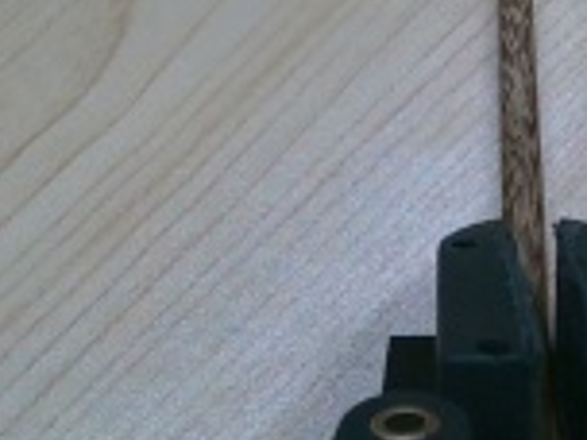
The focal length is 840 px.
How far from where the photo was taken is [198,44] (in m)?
0.143

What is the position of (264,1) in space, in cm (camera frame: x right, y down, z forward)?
(-0.4, -3.7, 14.5)

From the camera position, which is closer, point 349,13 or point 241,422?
point 241,422

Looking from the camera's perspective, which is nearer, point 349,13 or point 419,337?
point 419,337

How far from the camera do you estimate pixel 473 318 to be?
81mm

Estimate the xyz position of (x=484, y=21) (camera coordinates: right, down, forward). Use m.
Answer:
(0.031, -0.033, 0.135)

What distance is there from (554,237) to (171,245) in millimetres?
55

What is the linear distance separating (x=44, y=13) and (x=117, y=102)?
2.5 cm

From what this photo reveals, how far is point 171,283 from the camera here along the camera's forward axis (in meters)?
0.123

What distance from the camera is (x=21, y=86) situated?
146 mm

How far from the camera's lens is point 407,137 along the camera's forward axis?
5.01 inches

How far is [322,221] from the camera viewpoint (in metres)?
0.123

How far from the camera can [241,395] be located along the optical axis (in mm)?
113

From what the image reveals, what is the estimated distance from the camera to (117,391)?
11.7 centimetres

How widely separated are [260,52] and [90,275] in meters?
0.045
